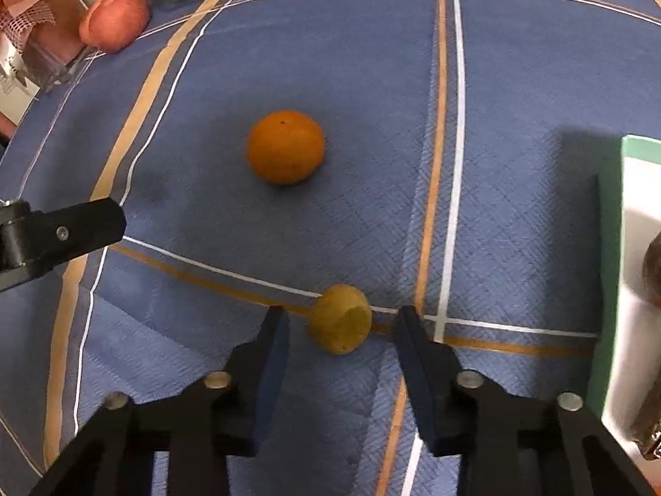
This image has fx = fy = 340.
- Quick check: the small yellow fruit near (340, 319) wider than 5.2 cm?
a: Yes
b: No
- b: No
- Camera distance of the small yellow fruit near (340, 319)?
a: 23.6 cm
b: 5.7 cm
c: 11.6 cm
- c: 11.6 cm
